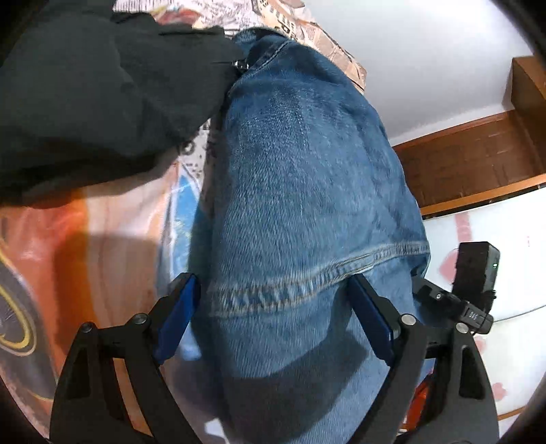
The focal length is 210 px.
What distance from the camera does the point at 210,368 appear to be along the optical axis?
94 millimetres

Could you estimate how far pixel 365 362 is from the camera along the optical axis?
0.302 ft

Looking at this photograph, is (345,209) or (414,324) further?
(345,209)

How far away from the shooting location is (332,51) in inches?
16.34

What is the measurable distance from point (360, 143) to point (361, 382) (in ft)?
0.491

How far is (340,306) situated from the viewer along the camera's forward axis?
0.324 ft

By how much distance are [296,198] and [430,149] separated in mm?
2188

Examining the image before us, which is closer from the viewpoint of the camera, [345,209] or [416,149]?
[345,209]

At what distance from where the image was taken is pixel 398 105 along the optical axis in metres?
1.402

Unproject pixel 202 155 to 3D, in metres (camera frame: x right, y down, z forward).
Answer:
(-0.049, -0.045, 0.135)

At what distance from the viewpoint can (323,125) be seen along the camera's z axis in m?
0.110

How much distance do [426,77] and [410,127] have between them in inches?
27.52

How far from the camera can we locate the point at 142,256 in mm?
101

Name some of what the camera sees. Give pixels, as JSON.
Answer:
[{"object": "black garment", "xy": [102, 92]}]

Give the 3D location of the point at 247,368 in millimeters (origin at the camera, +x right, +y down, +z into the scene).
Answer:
(-11, 65, 75)

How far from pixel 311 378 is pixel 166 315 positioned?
0.236ft

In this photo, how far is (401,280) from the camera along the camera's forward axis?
139mm

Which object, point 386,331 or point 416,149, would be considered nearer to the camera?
point 386,331
